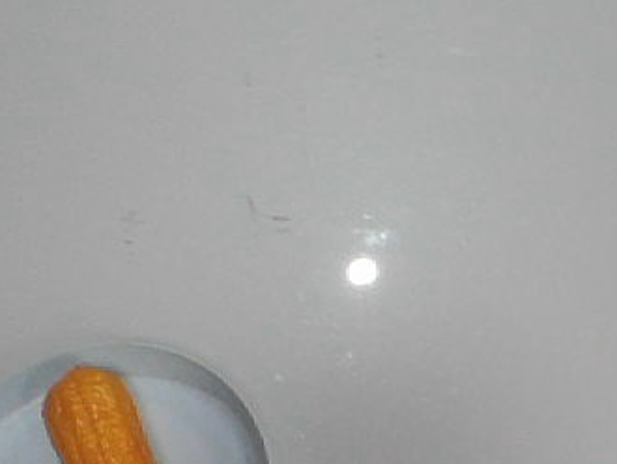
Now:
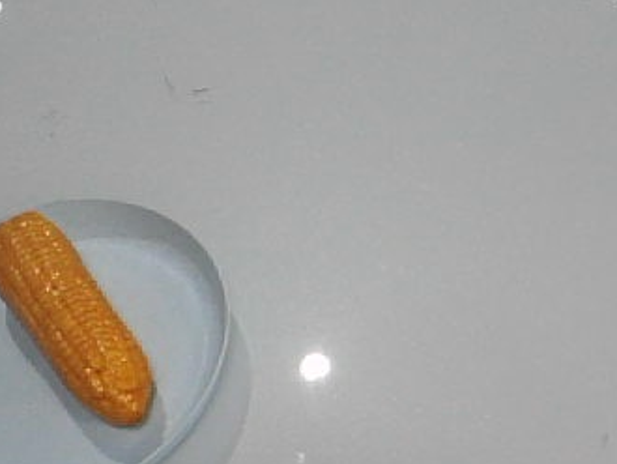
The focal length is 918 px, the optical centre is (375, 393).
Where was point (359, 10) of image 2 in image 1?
[451, 152]
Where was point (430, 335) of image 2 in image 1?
out of view
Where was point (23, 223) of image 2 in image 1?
[85, 387]
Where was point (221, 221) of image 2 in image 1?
[278, 383]
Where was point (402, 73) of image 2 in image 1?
[482, 241]
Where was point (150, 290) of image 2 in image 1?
[200, 450]
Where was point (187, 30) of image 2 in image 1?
[274, 142]
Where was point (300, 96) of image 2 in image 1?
[375, 248]
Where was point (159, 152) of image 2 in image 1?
[228, 287]
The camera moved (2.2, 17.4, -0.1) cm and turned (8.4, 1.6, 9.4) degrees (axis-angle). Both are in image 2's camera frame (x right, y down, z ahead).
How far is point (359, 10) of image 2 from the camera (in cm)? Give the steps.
Match in image 1: (451, 152)
Lens distortion: small
Without the rotation = (451, 152) rotated by (-8.4, -1.6, -9.4) degrees = (395, 284)
Parallax in y = 284 - 10 = 274 px
Pixels from centre = 284 - 393 = -109 px
Depth = (focal length * move down - pixels from centre * move ahead) / parallax = (918 * 17.4 - (-109) * (-0.1)) / 274 = (15973.2 - 10.9) / 274 = 15962.3 / 274 = 58.3 cm
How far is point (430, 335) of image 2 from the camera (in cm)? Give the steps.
Match in image 1: out of view, so can't triangulate
Estimated depth ~ 45.9 cm
